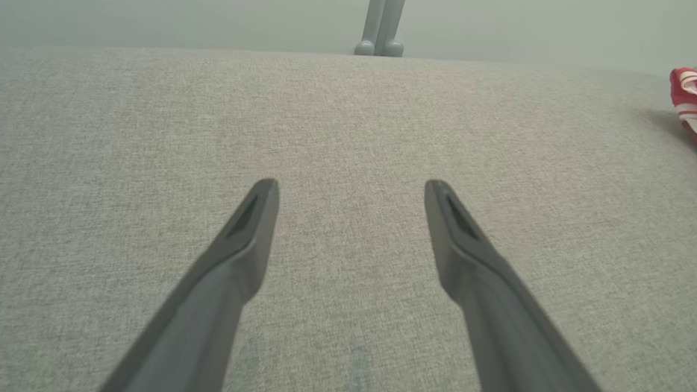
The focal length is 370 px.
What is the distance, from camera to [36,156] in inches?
7.77

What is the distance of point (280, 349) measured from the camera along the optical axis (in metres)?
0.16

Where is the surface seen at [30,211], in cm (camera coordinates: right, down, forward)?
(-15.9, 0.8, 17.5)

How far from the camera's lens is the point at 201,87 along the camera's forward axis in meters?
0.27

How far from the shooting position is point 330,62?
33.8 centimetres

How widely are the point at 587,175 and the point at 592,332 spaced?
0.14 m

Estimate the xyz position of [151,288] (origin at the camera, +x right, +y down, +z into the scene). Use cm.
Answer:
(-8.8, 4.1, 16.3)

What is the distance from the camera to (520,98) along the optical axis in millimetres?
348

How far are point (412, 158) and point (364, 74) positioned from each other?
12.0 centimetres

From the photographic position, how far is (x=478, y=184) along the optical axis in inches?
9.89

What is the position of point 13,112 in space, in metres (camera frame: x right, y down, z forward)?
(-0.213, -0.052, 0.217)

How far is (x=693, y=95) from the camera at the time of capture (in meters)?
0.33

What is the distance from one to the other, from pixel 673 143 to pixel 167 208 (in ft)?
1.45

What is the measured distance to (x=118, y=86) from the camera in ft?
0.83

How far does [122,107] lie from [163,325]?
225mm

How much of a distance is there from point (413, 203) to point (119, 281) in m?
0.16

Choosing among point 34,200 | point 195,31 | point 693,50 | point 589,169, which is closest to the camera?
point 34,200

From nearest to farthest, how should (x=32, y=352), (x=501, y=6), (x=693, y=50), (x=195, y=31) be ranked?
1. (x=32, y=352)
2. (x=195, y=31)
3. (x=501, y=6)
4. (x=693, y=50)

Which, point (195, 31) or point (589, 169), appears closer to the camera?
point (589, 169)

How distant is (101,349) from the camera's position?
0.14m

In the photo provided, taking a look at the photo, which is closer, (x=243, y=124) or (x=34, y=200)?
(x=34, y=200)

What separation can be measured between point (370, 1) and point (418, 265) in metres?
0.54

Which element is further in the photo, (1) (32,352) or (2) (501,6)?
(2) (501,6)
